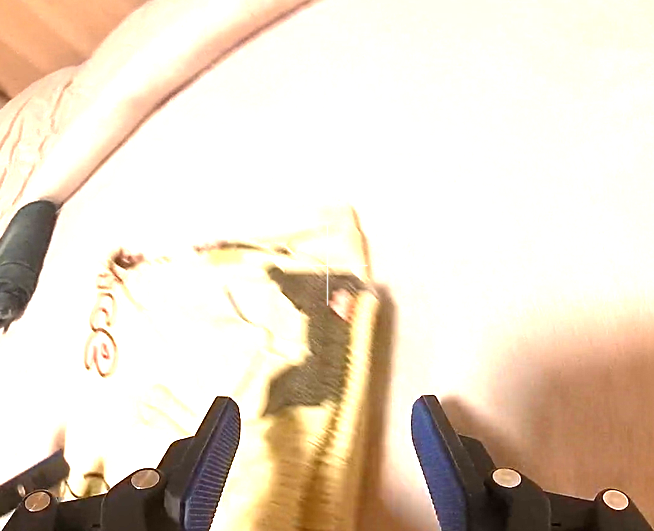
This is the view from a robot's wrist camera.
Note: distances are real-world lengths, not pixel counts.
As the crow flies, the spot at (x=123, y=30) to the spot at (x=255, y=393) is 1.190 m.
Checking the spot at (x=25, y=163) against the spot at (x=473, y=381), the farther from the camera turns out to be the spot at (x=25, y=163).
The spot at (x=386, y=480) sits 0.113 m from the camera.
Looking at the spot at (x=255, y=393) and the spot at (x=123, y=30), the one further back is the spot at (x=123, y=30).
